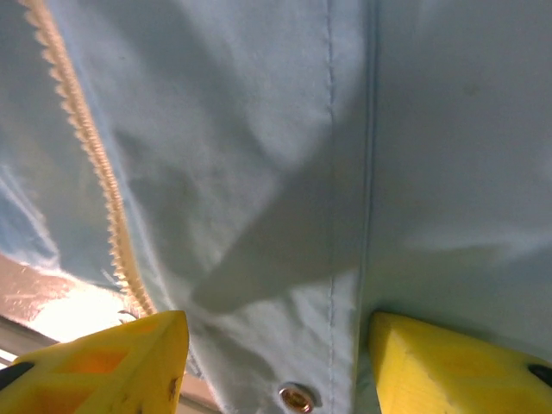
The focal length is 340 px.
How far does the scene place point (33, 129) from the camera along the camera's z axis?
0.089 m

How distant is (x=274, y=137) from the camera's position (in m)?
0.065

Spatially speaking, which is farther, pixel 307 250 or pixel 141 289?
pixel 141 289

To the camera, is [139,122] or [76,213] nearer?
[139,122]

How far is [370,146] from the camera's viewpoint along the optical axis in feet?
0.200

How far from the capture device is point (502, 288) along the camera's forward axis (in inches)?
2.70

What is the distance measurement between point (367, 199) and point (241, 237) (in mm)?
31

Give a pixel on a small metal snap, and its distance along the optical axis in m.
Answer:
[296,398], 0.104 m

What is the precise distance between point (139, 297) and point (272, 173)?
71mm

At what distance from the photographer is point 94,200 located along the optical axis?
0.315 feet

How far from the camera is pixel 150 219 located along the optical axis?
0.280 feet

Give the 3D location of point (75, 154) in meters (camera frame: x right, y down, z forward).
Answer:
(-0.053, -0.014, 0.089)

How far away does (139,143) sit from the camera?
7.5cm

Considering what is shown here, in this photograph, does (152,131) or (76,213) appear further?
(76,213)

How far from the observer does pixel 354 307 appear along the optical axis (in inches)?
3.13

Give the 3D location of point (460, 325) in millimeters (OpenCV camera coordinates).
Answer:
(42, 27, 76)

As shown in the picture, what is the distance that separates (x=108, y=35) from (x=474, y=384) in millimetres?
95

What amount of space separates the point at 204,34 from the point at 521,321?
86 mm
